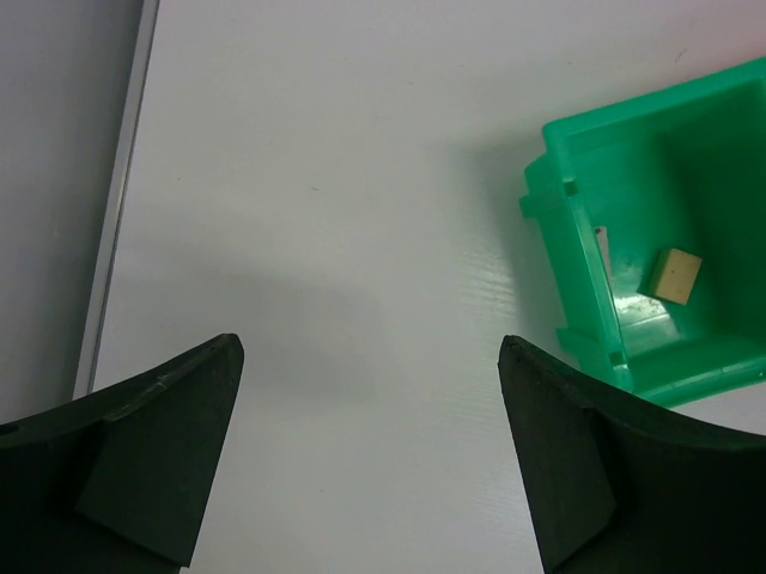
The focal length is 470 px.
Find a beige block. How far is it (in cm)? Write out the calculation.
Pixel: (676, 269)
Opposite edges: (666, 299), (682, 251)
Size in pixels = sqrt((682 - 666)^2 + (299 - 251)^2) = 51 px
Actual size ≈ 3.1 cm
Distance from the camera = focal length * actual size / size in pixels = 470 * 3.1 / 51 = 28.6 cm
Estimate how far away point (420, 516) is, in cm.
31.2
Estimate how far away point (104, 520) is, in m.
0.078
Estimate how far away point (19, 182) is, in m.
0.309
